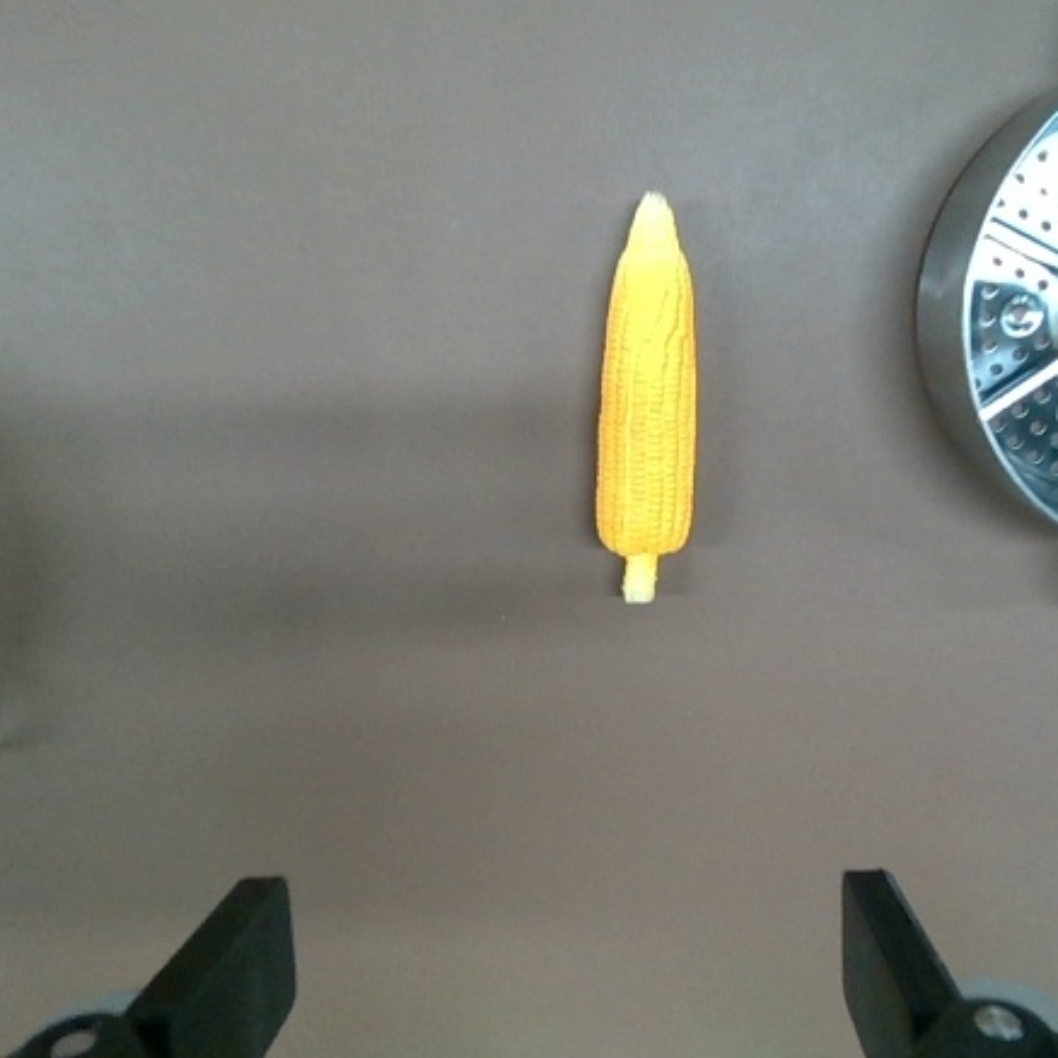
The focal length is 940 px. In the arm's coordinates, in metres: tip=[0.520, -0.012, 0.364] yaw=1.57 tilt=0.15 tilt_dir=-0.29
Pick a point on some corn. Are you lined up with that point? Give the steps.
Corn: at (643, 493)
Where the gripper would land: (630, 501)
Error right in the image ~ 0.007 m
Error up in the image ~ 0.003 m
Image right, in the arm's axes = (cos(yaw), sin(yaw)) = (cos(1.57), sin(1.57)) = (0.001, 1.000)
Image up, in the arm's axes = (-sin(yaw), cos(yaw)) = (-1.000, 0.001)
Move = error right * image right + error up * image up = 0.007 * (0.001, 1.000) + 0.003 * (-1.000, 0.001) = (-0.003, 0.007) m
Target = tip + move = (0.520, -0.012) + (-0.003, 0.007) = (0.517, -0.005) m
Distance to move = sqrt((-0.003)**2 + 0.007**2) = 0.008 m
Lined up (within 0.02 m)? 0.008 < 0.02, so yes
